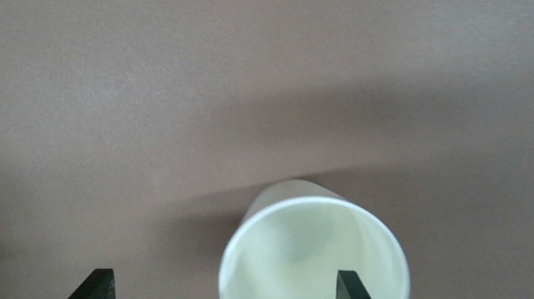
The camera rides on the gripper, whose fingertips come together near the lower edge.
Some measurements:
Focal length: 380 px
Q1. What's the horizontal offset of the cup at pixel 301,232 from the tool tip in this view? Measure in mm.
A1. Right 42 mm

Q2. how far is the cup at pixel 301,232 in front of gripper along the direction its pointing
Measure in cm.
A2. Roughly 6.9 cm

